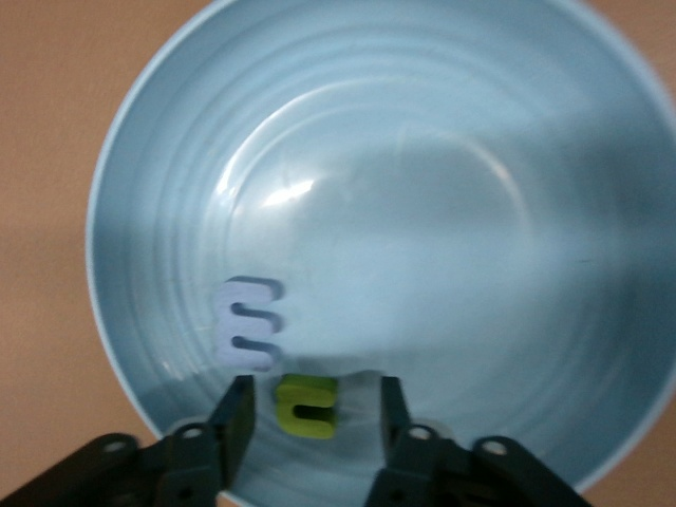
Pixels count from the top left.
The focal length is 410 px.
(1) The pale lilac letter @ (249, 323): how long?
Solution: approximately 1.5 in
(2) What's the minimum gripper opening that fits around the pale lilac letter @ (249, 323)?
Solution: approximately 1.0 in
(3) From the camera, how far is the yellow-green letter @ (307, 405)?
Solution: approximately 6.6 in
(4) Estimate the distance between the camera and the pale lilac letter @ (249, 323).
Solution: approximately 6.3 in
